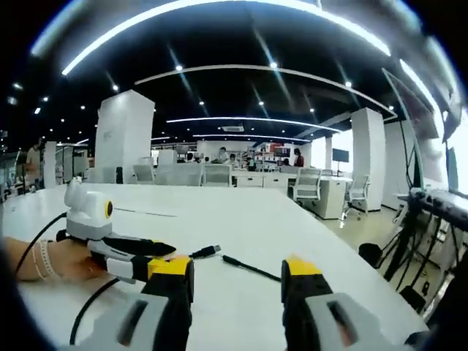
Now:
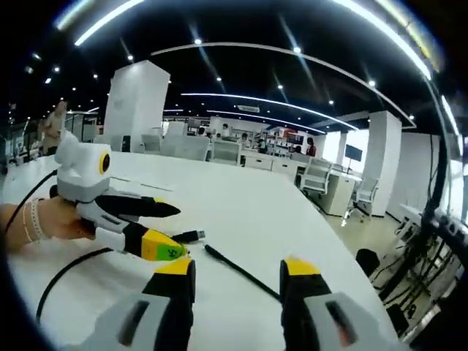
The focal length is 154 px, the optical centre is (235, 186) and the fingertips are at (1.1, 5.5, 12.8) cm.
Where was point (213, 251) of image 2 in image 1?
[230, 260]
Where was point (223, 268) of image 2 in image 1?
[240, 272]
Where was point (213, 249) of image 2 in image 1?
[230, 258]
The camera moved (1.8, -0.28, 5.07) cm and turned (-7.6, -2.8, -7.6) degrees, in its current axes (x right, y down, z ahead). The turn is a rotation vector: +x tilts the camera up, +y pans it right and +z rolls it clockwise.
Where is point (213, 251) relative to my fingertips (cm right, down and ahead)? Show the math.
Same point in image 1: (230, 260)
Lens distortion: too large to triangulate
Depth: about 20.4 cm
Right of the camera: about -3.2 cm
Down from the camera: about 9.3 cm
Offset = (right, down, depth) - fingertips = (-3.2, 9.3, 20.4) - (1.1, 5.5, 12.8) = (-4.3, 3.8, 7.6) cm
Between the fingers? no
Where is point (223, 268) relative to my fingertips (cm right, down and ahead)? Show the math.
Same point in image 1: (240, 272)
Lens distortion: too large to triangulate
Depth: about 18.8 cm
Right of the camera: about -1.7 cm
Down from the camera: about 11.1 cm
Offset = (right, down, depth) - fingertips = (-1.7, 11.1, 18.8) - (1.1, 5.5, 12.8) = (-2.8, 5.6, 6.0) cm
Between the fingers? no
